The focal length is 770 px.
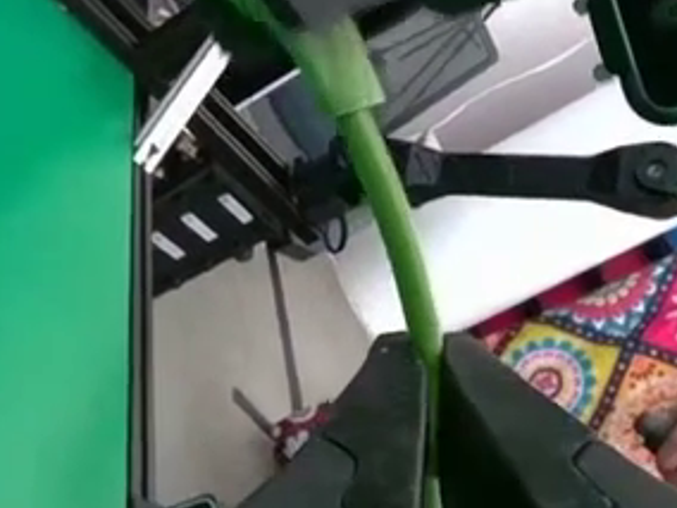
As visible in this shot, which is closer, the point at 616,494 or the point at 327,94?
the point at 616,494

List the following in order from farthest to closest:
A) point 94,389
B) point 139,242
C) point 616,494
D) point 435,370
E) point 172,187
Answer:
point 172,187 > point 139,242 > point 94,389 > point 435,370 > point 616,494

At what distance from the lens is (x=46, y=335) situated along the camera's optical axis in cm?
42.1

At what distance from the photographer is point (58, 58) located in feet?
1.852

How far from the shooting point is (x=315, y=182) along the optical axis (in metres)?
0.814

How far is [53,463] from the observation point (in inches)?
15.09

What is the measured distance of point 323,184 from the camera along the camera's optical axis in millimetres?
809

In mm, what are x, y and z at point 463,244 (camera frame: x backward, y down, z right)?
(-3105, -41, 501)

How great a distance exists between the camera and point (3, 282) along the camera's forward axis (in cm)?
40.9

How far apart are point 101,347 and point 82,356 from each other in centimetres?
1.8

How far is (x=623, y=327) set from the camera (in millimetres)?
1906

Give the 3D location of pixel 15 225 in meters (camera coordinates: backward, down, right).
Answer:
(-0.437, -0.017, -0.184)

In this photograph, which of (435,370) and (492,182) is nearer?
(435,370)

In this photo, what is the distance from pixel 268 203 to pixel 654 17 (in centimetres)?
64.9

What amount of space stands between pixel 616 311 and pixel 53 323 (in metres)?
1.754

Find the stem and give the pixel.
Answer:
(387, 234)

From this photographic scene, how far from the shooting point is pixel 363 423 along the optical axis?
7.5cm

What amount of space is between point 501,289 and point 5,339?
2.741m
